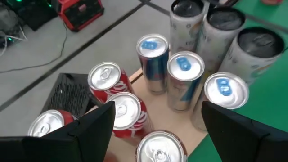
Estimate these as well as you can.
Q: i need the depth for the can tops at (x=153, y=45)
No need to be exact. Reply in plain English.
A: It's about 9 in away.
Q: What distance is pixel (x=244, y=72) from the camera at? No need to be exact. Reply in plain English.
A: 8 in.
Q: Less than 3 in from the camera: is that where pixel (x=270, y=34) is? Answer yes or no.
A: No
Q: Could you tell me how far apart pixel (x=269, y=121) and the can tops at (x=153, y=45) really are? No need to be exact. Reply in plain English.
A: Just about 12 in.
